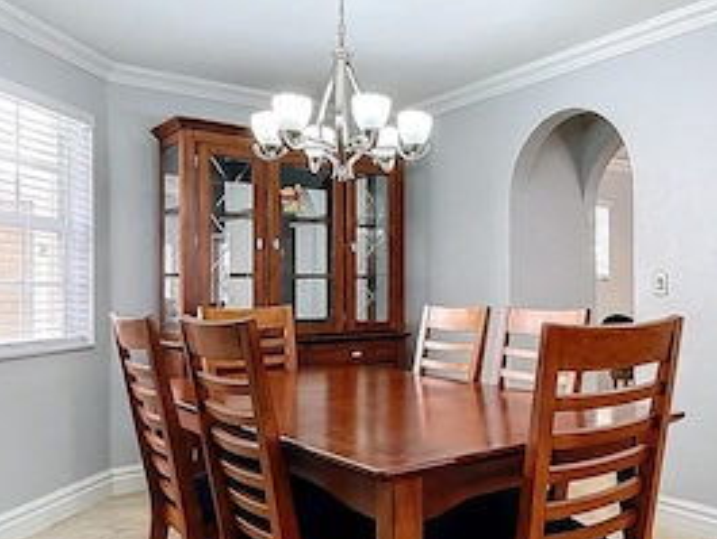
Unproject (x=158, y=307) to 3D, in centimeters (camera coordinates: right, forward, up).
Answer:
(-108, 428, -22)

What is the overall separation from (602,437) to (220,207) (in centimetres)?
302

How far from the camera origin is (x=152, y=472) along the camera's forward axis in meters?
2.50

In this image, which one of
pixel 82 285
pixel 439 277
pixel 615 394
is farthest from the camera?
pixel 439 277

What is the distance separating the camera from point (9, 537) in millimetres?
3339

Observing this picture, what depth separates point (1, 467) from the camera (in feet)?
11.0

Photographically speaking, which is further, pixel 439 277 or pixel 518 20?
pixel 439 277

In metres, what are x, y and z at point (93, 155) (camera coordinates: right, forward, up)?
(-1.33, 4.02, 0.59)

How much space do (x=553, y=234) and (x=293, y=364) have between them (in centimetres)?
189

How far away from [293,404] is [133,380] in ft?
1.89

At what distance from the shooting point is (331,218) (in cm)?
452

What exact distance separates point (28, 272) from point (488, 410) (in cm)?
249

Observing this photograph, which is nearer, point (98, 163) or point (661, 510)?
point (661, 510)

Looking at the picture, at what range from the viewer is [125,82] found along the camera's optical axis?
4194 millimetres

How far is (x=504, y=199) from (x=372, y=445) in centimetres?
275

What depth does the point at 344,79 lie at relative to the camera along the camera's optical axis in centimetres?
281

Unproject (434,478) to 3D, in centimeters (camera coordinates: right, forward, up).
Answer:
(18, 157, -46)

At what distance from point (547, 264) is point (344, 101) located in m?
2.02

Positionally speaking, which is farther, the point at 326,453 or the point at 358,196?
the point at 358,196

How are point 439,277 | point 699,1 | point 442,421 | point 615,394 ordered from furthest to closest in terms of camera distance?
point 439,277
point 699,1
point 442,421
point 615,394

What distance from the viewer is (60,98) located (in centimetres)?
378

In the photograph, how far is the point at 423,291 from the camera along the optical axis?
4851 mm

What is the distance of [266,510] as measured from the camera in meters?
1.79
